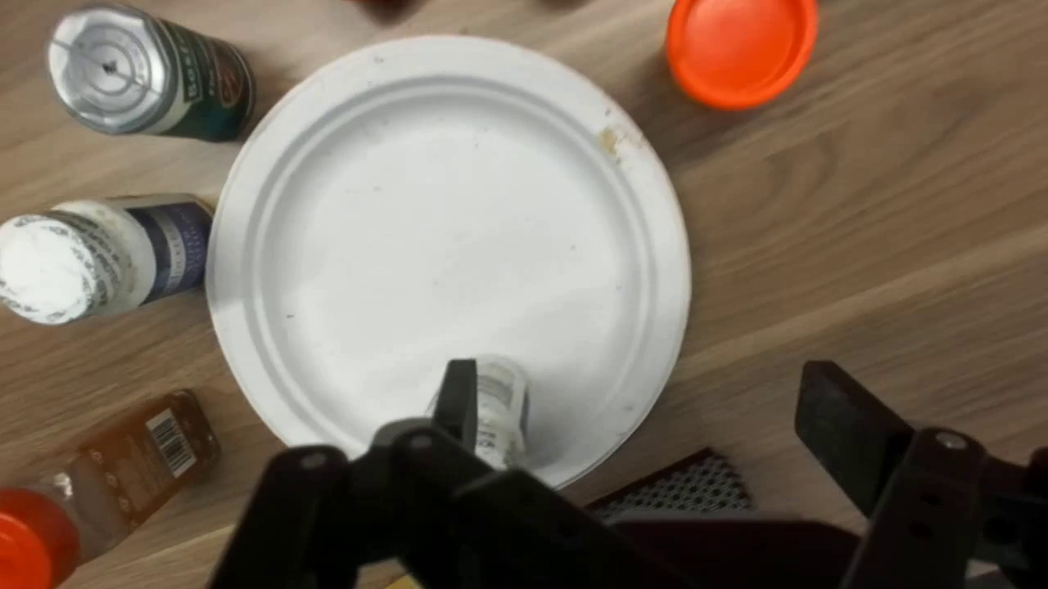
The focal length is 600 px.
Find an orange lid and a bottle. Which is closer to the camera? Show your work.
Orange lid: at (740, 42), depth: about 21.3 cm
Bottle: at (100, 485), depth: about 23.9 cm
Depths: 21.3 < 23.9
Closer: orange lid
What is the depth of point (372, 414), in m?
0.305
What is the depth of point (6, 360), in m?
0.309
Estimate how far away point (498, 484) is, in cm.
9.4
